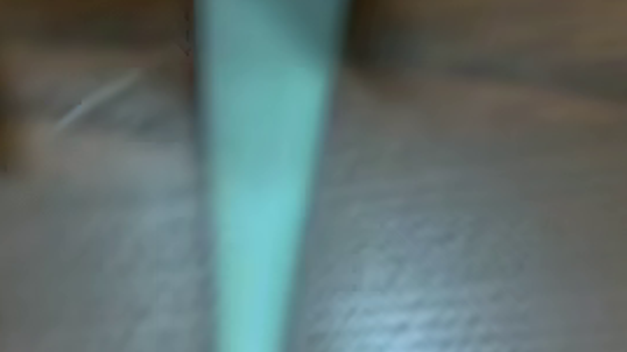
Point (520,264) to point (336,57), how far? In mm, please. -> 55
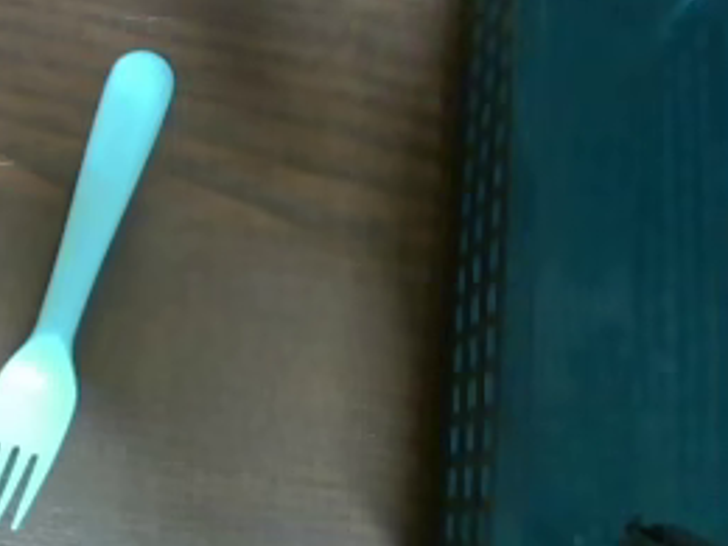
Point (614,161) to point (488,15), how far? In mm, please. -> 78
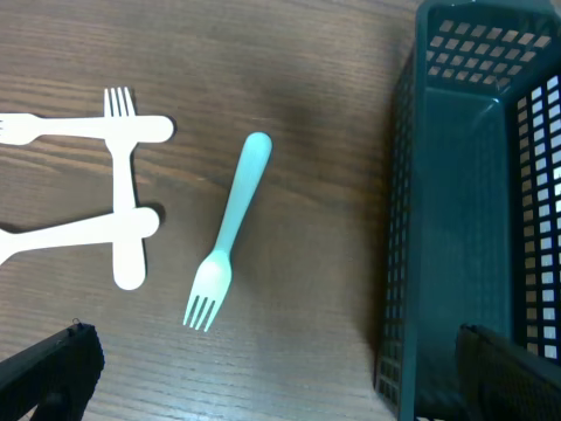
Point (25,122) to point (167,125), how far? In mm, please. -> 115
